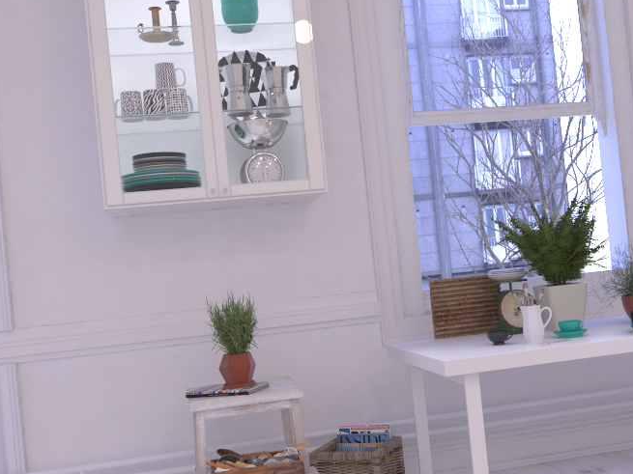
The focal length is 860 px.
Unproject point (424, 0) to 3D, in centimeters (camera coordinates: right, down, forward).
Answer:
(50, -109, 395)

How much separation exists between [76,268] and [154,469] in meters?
0.87

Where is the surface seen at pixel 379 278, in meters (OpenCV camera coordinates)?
(0.27, 0.18, 3.67)

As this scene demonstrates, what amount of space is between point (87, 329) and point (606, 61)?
2.63 m

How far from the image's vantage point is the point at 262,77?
3.25 m

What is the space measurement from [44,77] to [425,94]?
1.64 metres

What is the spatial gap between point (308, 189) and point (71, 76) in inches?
43.0

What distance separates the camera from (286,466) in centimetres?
279

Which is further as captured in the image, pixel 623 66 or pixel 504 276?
pixel 623 66

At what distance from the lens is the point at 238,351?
10.1 ft

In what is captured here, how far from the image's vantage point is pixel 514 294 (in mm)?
2934

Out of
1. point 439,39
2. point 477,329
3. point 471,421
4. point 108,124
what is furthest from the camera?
point 439,39

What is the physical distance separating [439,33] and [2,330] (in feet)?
7.48

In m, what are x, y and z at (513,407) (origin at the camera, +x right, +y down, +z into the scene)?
(0.86, 0.75, 3.69)

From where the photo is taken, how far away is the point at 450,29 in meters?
3.96

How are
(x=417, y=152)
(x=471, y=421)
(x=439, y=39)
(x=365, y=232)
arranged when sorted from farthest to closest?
(x=417, y=152)
(x=439, y=39)
(x=365, y=232)
(x=471, y=421)

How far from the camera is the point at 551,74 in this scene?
404cm

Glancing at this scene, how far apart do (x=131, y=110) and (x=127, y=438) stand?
1.31m

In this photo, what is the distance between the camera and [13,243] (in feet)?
11.3

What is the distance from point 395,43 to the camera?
12.5ft

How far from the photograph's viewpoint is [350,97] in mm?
3711

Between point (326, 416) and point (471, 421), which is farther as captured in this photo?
point (326, 416)

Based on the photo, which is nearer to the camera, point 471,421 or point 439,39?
point 471,421
